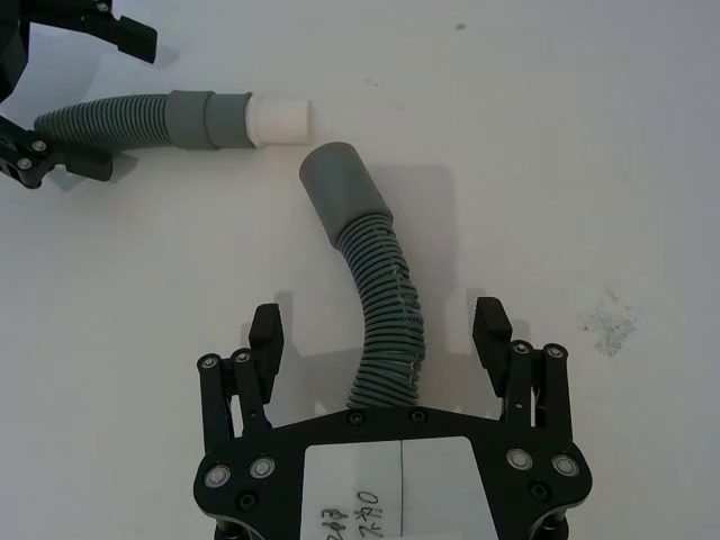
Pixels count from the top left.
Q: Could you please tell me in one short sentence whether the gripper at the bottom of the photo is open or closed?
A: The gripper at the bottom is open.
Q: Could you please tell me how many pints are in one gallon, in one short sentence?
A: There are 8 pints in one gallon.
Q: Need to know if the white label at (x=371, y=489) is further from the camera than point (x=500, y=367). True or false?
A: False.
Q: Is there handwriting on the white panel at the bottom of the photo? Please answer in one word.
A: Yes
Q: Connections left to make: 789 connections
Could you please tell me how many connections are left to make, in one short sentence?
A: There are 789 connections left to make.
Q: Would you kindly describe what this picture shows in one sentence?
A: Two grey-green ribbed hoses lie on a pale surface, one with a white end piece, with a black two-fingered gripper at the bottom and part of another at the upper left.
